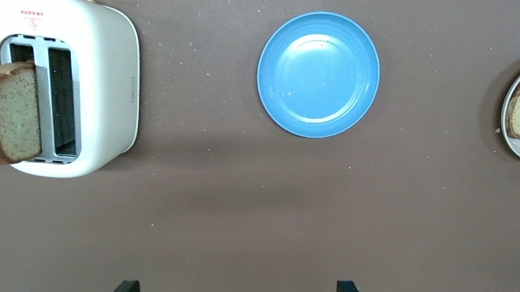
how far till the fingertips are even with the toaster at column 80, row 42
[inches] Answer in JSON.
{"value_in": 8.9}
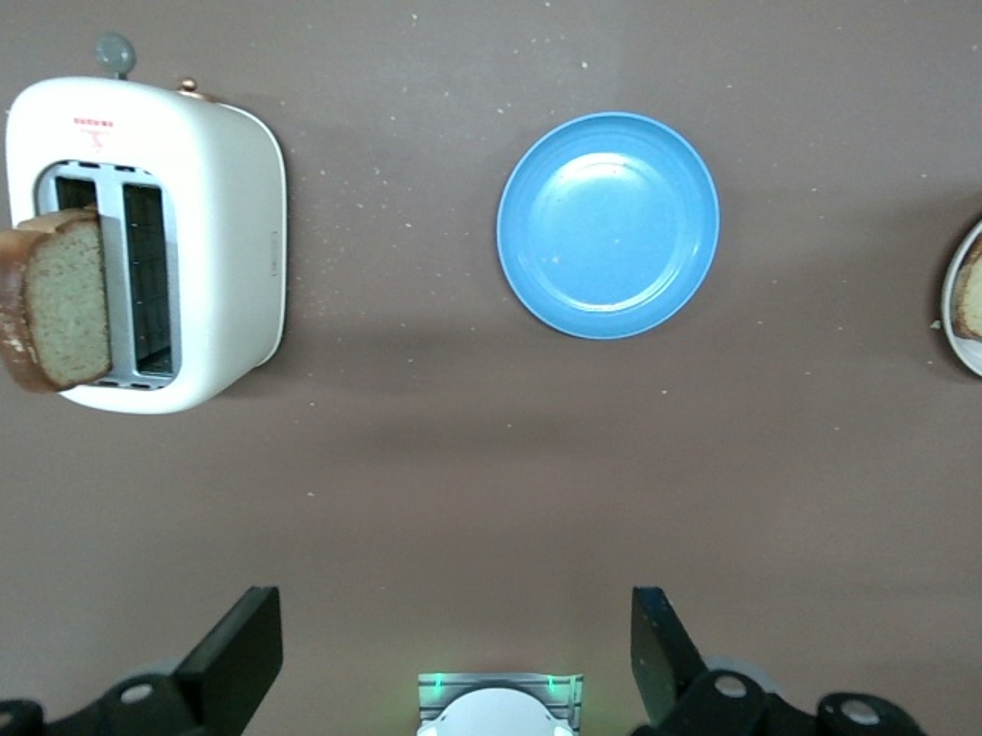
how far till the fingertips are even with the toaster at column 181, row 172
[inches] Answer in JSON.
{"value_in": 8.8}
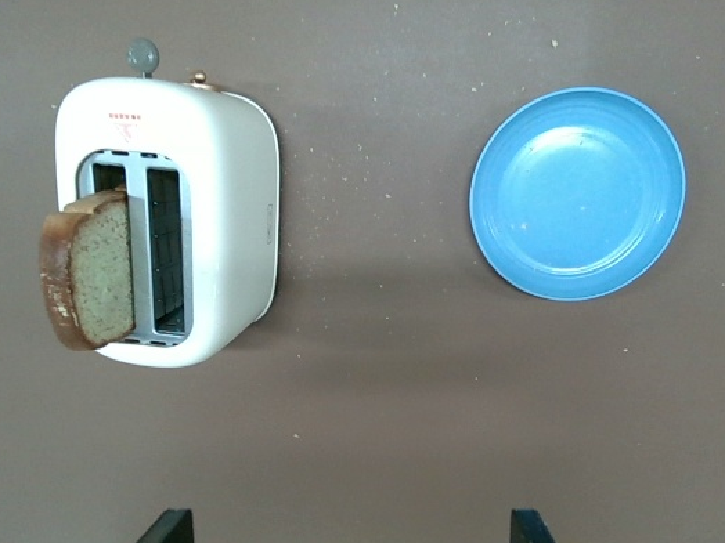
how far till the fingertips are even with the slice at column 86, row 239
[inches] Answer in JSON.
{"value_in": 7.9}
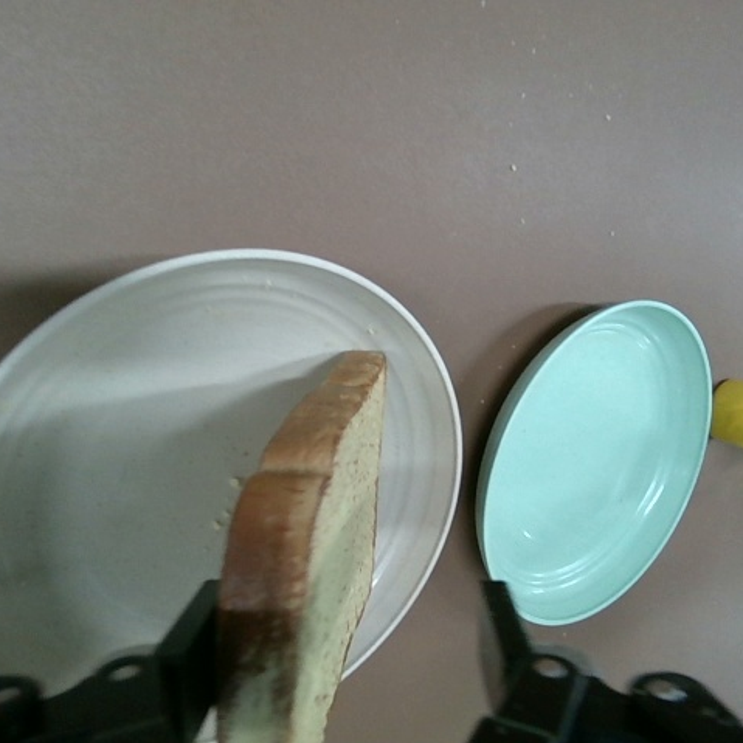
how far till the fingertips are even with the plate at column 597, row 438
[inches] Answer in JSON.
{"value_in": 8.4}
